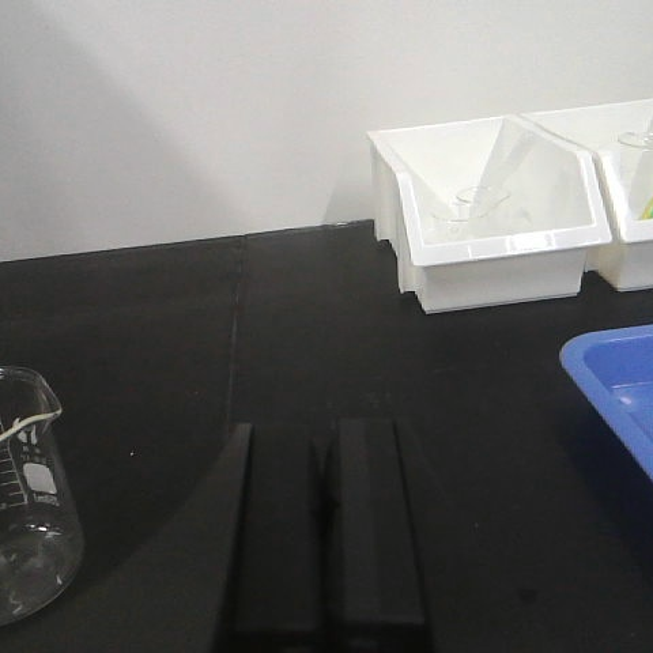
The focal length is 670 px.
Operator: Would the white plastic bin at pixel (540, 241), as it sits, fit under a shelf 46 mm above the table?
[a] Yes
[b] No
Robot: b
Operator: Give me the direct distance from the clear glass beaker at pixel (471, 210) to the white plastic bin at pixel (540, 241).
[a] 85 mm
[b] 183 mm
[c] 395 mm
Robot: b
